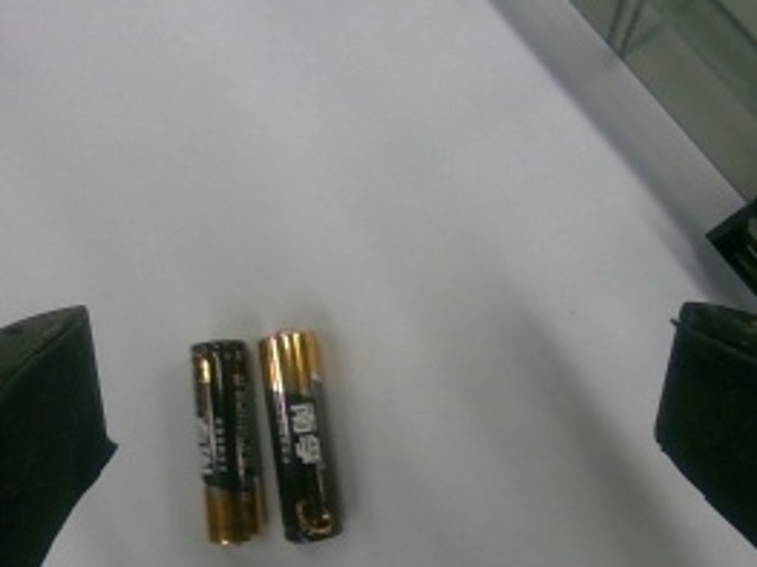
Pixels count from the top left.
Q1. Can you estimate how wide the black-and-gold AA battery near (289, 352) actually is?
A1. About 1.4cm.

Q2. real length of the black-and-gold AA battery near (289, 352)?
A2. About 4.9cm.

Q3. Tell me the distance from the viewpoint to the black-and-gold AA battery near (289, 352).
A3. About 14.9cm.

